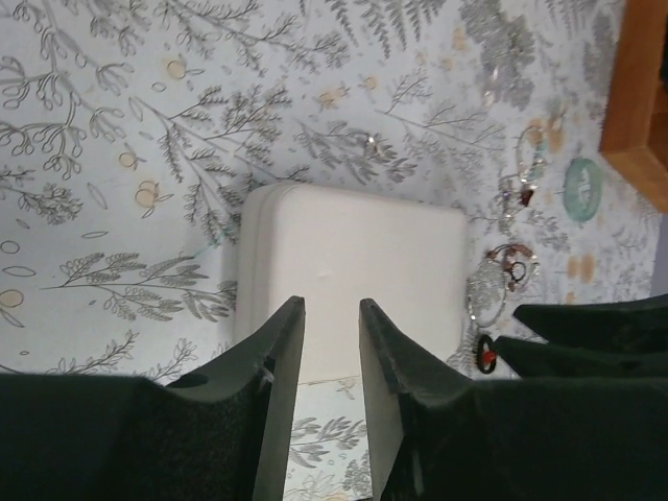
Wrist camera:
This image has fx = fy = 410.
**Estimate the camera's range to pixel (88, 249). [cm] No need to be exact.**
19

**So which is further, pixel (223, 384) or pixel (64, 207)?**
pixel (64, 207)

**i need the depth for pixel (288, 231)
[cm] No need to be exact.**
20

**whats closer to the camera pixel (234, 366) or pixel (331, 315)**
pixel (234, 366)

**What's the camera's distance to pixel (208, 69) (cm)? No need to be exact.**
22

